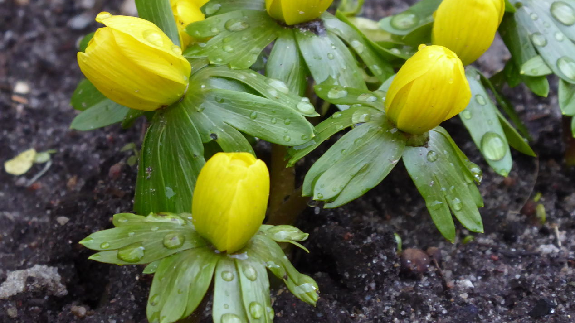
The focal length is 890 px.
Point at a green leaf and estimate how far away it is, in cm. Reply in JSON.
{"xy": [242, 113], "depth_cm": 16.5}
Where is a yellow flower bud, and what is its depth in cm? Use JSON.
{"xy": [134, 64], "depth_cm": 16.0}
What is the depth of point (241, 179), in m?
0.151
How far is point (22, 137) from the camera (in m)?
0.237
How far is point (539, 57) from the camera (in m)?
0.185
